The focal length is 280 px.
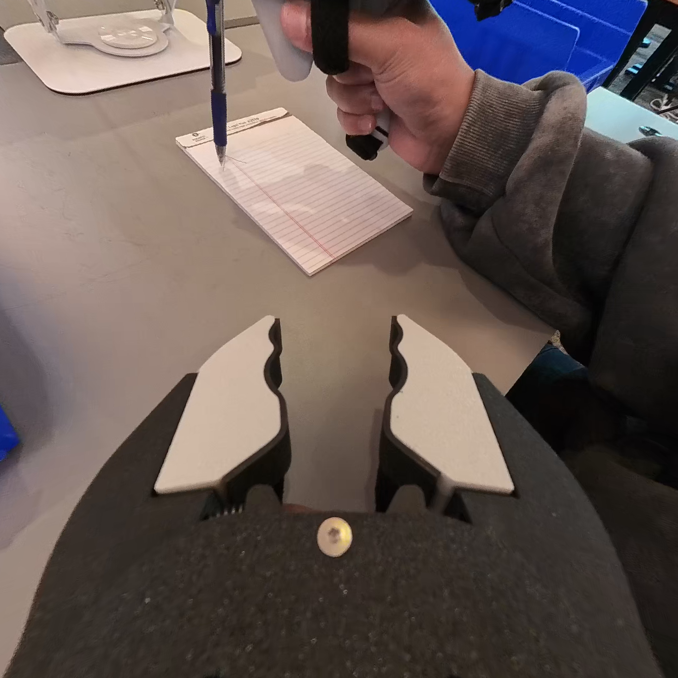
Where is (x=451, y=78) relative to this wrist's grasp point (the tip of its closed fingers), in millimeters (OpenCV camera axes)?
(75, -161, 43)

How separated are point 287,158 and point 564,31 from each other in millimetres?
284

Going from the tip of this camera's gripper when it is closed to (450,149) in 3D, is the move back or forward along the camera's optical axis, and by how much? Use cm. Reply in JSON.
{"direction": "forward", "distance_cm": 6.3}

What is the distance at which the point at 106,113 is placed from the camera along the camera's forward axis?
0.288 metres

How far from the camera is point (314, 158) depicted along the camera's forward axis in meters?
0.292

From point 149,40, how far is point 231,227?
31.9 cm

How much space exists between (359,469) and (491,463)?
0.373 feet

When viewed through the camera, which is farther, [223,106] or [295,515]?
[223,106]

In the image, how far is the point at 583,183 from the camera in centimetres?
19.3

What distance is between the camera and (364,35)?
16.6cm

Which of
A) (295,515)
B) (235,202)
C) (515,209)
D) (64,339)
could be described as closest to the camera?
(295,515)

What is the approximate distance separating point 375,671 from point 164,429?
64mm

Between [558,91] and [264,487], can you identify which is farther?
[558,91]

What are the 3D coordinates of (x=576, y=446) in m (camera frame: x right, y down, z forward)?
(0.209, 0.095, 0.251)

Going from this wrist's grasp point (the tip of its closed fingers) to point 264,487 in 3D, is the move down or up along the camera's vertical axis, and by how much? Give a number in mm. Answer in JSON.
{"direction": "down", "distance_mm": 41}

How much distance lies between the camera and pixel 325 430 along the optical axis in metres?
0.173

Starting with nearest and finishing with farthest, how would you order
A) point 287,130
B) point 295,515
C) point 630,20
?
point 295,515, point 287,130, point 630,20

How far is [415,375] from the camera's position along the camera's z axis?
0.090 metres

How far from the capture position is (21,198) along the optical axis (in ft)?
0.740

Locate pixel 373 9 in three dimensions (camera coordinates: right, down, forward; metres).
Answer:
(0.020, -0.191, 0.165)

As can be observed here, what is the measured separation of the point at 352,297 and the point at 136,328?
5.92 inches

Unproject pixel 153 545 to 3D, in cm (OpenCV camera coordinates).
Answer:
(-3.3, 3.7, 5.1)

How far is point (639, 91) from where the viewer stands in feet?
5.673

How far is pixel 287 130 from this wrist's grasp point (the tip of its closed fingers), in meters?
0.278

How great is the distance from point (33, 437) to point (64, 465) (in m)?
0.025

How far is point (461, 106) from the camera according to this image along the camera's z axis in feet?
0.647

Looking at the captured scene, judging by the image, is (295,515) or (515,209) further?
(515,209)
